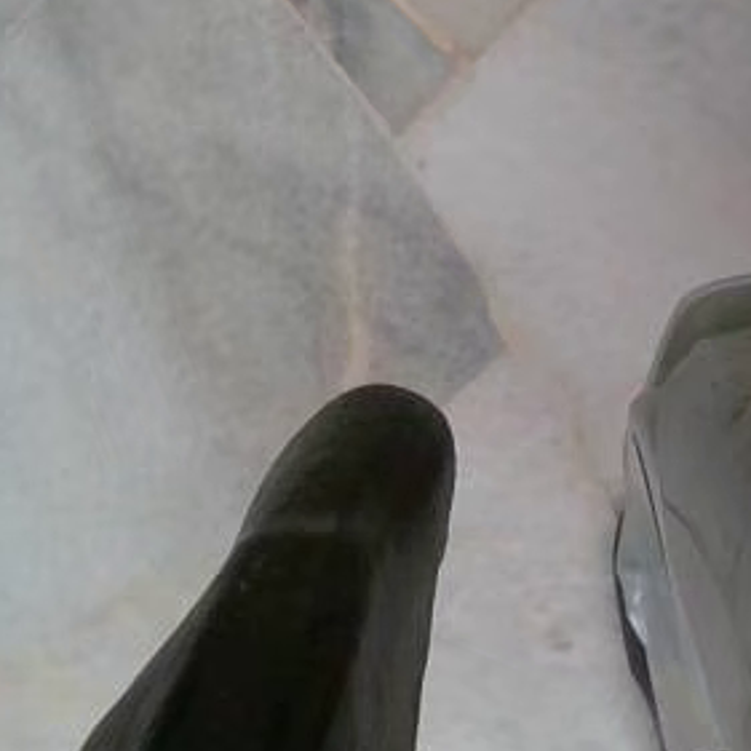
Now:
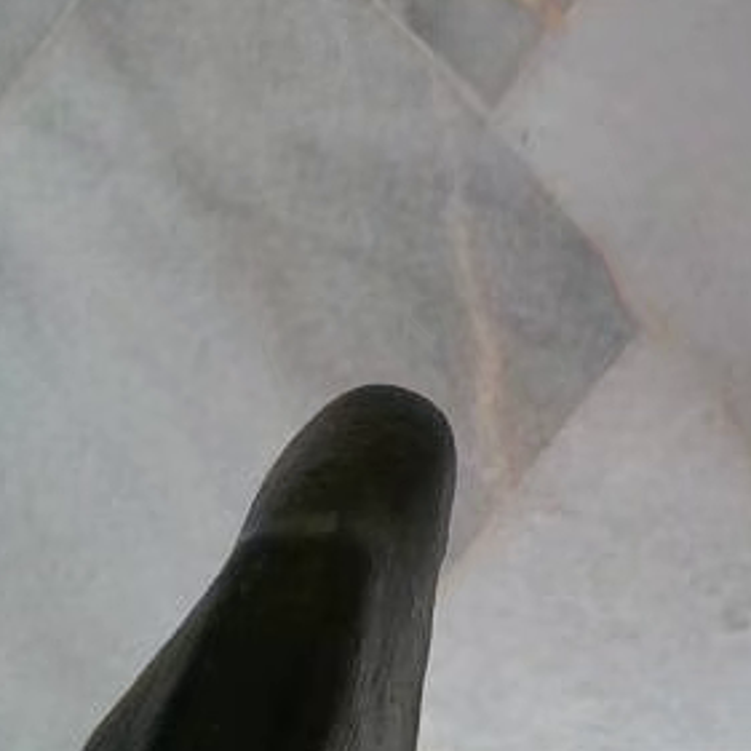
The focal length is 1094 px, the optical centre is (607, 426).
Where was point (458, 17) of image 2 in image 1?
[379, 53]
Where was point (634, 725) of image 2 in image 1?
[447, 733]
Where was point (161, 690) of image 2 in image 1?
on the gripper
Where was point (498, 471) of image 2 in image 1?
hidden
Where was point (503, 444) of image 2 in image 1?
hidden
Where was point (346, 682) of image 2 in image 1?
on the gripper
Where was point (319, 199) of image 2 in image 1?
[227, 196]
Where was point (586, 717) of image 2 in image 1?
hidden
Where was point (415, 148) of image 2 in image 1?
[322, 161]
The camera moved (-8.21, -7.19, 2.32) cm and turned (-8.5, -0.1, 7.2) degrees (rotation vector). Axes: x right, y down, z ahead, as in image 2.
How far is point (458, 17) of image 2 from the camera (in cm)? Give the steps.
Same point in image 1: (379, 53)
Lens distortion: small
With the camera's turn undone = (379, 53) rotated by (8.5, 0.1, -7.2) degrees = (308, -104)
Parallax in x = 308 - 458 = -150 px
Pixels from centre = 308 - 607 = -299 px
Depth = (focal length * move right - pixels from centre * move ahead) / parallax = (1094 * (-8.21) - (-299) * 2.32) / (-150) = (-8981.74 - (-693.68)) / (-150) = -8288.06 / (-150) = 55.3 cm
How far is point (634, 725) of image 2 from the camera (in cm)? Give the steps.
Same point in image 1: (447, 733)
Lens distortion: small
With the camera's turn undone = (447, 733) rotated by (8.5, 0.1, -7.2) degrees = (482, 581)
Parallax in x = 482 - 634 = -152 px
Pixels from centre = 482 - 607 = -125 px
Depth = (focal length * move right - pixels from centre * move ahead) / parallax = (1094 * (-8.21) - (-125) * 2.32) / (-152) = (-8981.74 - (-290)) / (-152) = -8691.74 / (-152) = 57.2 cm
